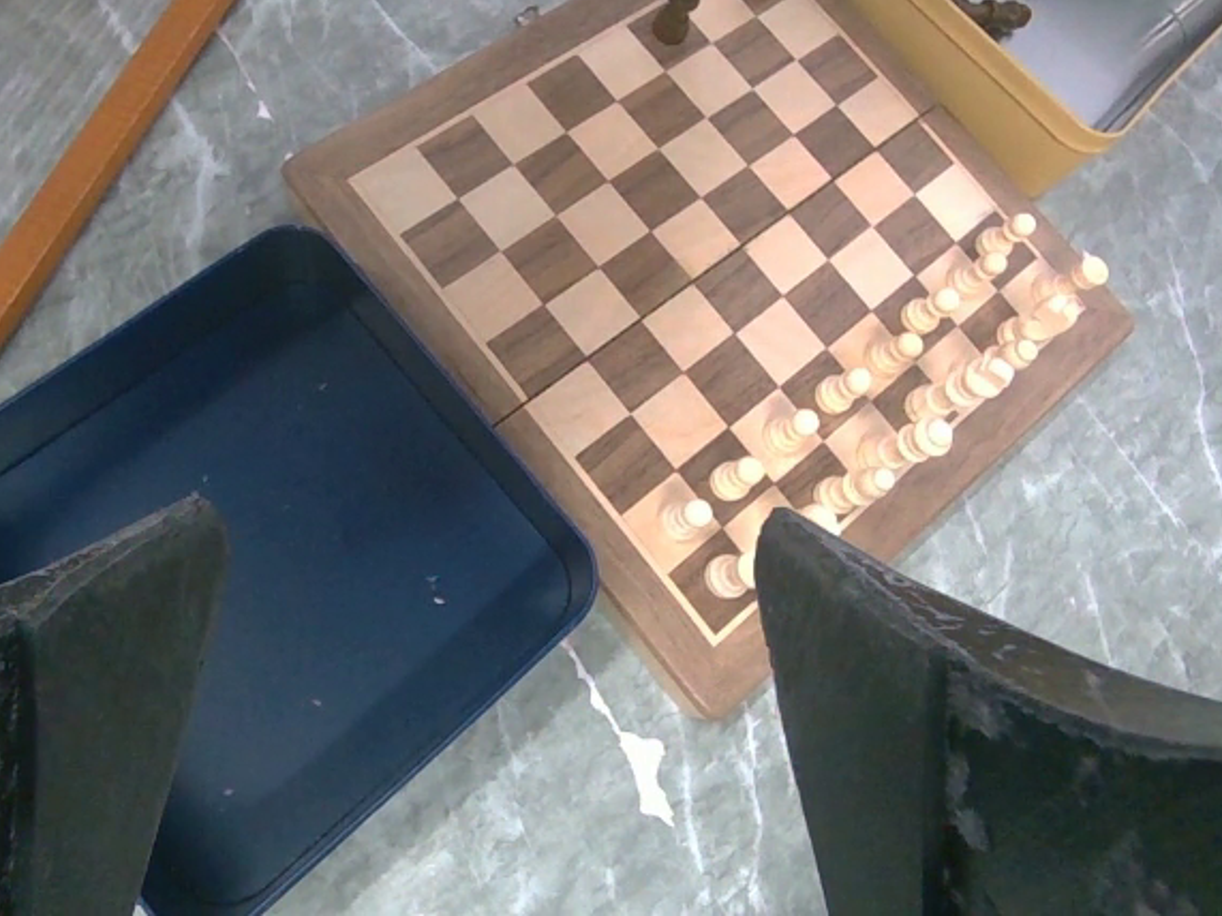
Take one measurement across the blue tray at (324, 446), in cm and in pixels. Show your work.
Real size ≈ 20.0 cm
Edges: (81, 351), (408, 780)
Size in the image = √((408 − 81)² + (780 − 351)²) = 539 px
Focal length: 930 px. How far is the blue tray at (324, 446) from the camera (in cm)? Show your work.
Depth = focal length × real size ÷ size in the image = 930 × 20.0 ÷ 539 = 34.5 cm
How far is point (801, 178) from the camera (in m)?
0.43
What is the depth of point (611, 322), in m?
0.39
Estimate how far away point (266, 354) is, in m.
0.39
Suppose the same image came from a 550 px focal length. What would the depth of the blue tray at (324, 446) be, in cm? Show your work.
Depth = focal length × real size ÷ size in the image = 550 × 20.0 ÷ 539 = 20.4 cm
